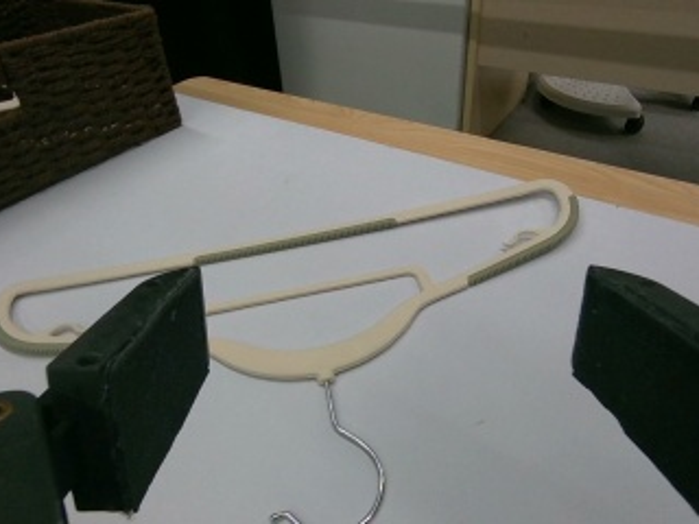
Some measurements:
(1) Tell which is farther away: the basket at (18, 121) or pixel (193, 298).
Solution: basket at (18, 121)
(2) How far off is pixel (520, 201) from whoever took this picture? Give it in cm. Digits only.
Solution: 36.2
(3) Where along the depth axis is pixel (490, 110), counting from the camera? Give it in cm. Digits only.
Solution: 164.7
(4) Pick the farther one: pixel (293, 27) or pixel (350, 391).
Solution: pixel (293, 27)
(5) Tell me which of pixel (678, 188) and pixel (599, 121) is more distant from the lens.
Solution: pixel (599, 121)
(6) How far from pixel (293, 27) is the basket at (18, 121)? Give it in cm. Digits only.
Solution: 147.4
